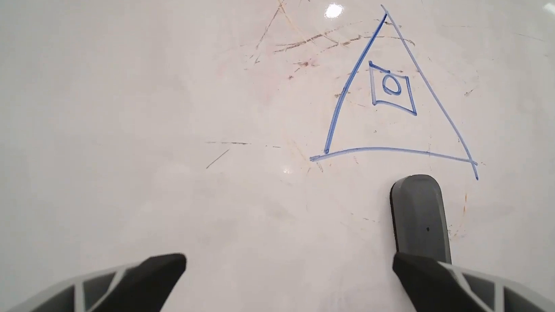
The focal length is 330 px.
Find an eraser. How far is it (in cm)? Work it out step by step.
Pixel: (421, 212)
Edges: (392, 224), (445, 217)
Apparent size = sqrt((445 - 392)^2 + (224 - 217)^2) = 53 px
True size ≈ 5.8 cm
Distance = focal length * true size / apparent size = 330 * 5.8 / 53 = 36.1 cm
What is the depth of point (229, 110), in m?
0.305
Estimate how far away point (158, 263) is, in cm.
9.6
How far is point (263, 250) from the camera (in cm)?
29.1
